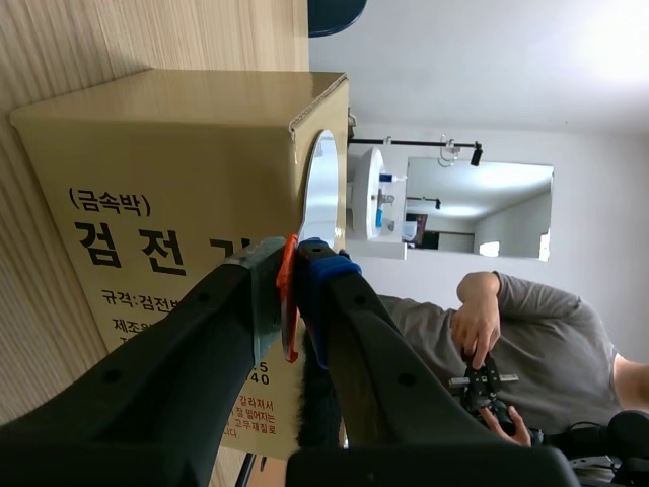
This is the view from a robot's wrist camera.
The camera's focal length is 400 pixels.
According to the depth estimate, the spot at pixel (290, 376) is 17 cm from the camera.
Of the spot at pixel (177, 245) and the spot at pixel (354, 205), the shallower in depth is the spot at pixel (177, 245).
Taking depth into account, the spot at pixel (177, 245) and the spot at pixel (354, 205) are 215 cm apart.
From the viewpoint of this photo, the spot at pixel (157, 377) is 6 cm away.
